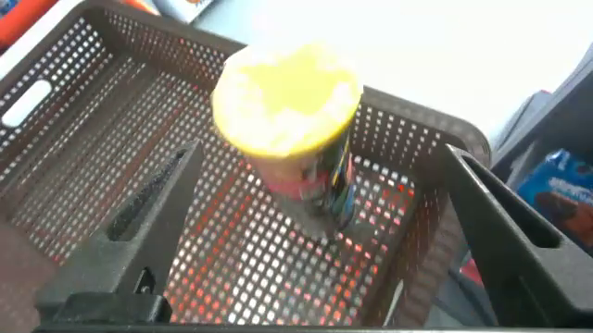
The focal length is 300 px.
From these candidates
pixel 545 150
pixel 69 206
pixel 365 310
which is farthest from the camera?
pixel 545 150

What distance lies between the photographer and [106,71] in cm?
45.4

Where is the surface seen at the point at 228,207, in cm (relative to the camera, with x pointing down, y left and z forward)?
(4.3, 7.9, 35.0)

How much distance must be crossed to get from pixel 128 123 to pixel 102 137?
4.0 cm

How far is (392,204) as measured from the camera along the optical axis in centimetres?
32.0

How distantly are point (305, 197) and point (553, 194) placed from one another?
1.694 ft

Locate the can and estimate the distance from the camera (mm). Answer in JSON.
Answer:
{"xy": [296, 139], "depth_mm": 122}

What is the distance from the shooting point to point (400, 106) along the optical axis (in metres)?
0.278

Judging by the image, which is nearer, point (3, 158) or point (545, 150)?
point (3, 158)

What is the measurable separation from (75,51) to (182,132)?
199 millimetres

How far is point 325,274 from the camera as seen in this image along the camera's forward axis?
303 mm

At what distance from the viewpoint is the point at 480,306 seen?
0.836m

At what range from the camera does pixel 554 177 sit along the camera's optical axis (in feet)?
1.577

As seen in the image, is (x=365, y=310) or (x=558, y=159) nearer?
(x=365, y=310)

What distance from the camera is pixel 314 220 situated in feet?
0.746

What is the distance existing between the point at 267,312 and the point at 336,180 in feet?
0.614

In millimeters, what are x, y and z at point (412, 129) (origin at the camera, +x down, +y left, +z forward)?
(-39, -107, 279)

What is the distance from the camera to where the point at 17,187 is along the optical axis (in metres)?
0.396
